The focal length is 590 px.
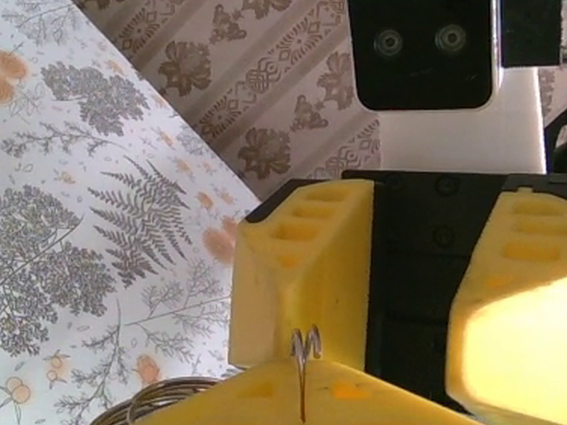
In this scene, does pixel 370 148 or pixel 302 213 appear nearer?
pixel 302 213

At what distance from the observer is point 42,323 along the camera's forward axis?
35.9cm

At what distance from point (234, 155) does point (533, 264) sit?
0.64 meters

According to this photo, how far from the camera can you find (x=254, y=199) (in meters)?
0.67

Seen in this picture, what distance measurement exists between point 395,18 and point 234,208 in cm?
46.3

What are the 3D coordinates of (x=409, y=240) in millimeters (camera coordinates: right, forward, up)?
(38, 176, -8)

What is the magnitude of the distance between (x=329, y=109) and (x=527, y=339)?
605 millimetres

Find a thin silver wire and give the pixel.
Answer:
(305, 348)

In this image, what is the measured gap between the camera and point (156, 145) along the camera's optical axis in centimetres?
58.0

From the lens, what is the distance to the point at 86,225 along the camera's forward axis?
0.44 metres

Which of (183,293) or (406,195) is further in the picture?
(183,293)

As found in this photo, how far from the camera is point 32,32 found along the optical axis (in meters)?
0.54

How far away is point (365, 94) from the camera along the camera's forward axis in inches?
7.17

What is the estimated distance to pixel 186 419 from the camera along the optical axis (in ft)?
0.24

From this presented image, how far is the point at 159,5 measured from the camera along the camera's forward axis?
2.234 feet

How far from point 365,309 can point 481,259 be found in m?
0.06

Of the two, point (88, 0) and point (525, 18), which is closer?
point (525, 18)

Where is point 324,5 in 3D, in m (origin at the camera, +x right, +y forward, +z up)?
(0.047, 0.642, 0.232)
